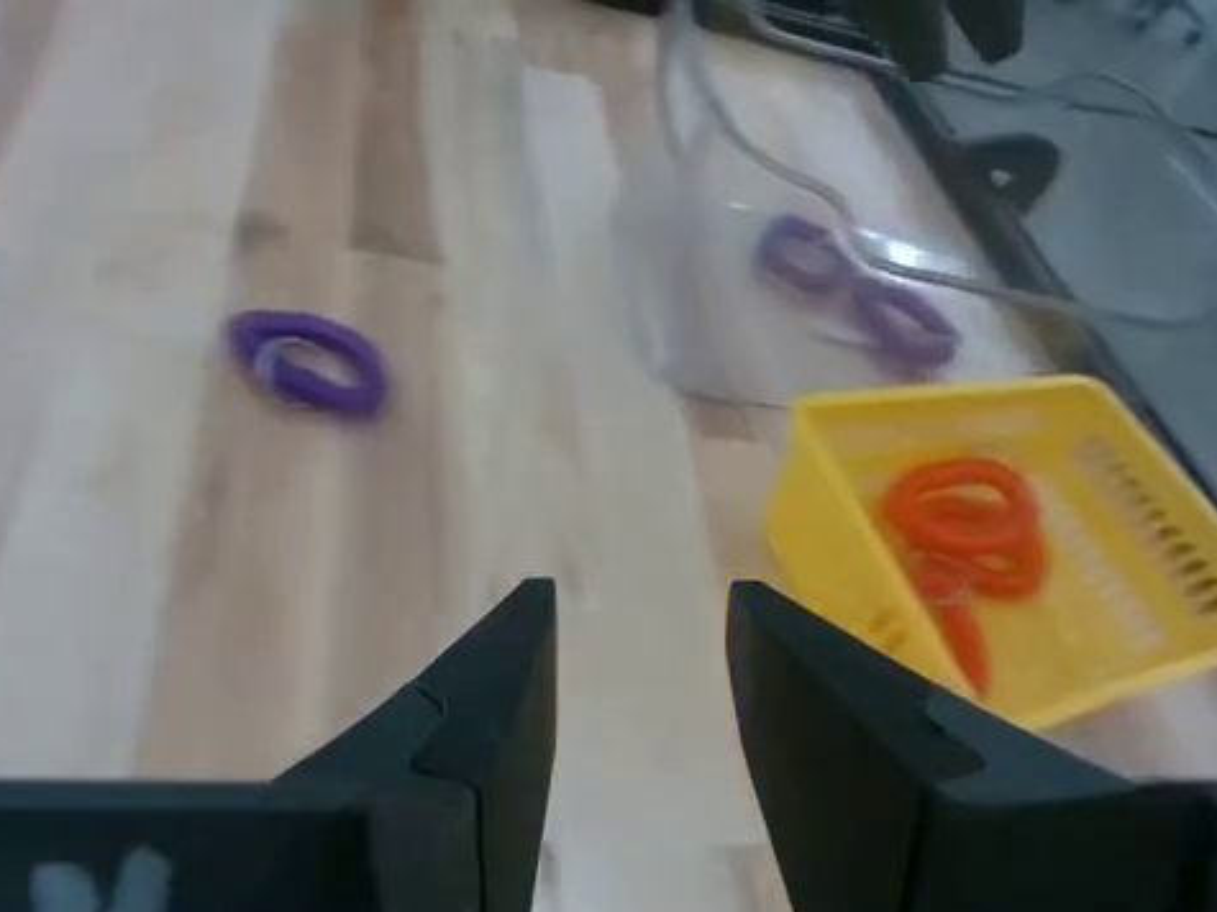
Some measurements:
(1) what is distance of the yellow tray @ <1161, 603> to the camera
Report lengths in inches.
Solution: Estimated at 11.8 in.
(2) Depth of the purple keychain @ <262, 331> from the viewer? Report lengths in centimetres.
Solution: Around 29.0 cm.
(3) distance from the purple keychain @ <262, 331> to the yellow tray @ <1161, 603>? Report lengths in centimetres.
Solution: It's about 33.7 cm.
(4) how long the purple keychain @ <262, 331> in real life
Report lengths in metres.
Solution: It comes to about 0.056 m.
